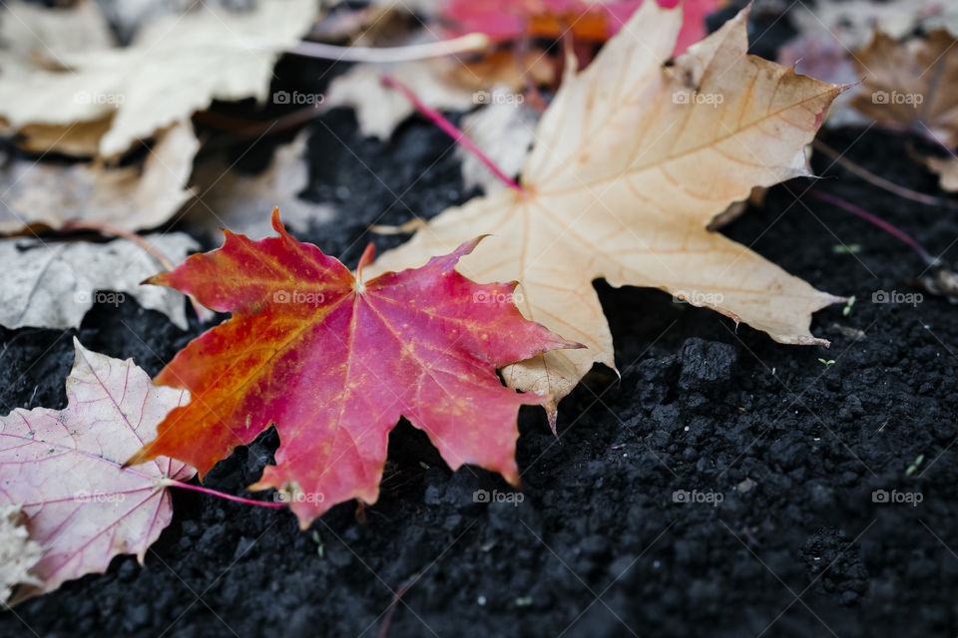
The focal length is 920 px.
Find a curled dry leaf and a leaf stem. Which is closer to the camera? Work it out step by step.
Curled dry leaf: at (643, 193), depth ≈ 28.0 cm
Leaf stem: at (390, 51), depth ≈ 39.7 cm
Depths: 28.0 < 39.7
Answer: curled dry leaf
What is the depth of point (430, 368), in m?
0.240
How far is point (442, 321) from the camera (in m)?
0.247
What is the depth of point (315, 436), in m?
0.231
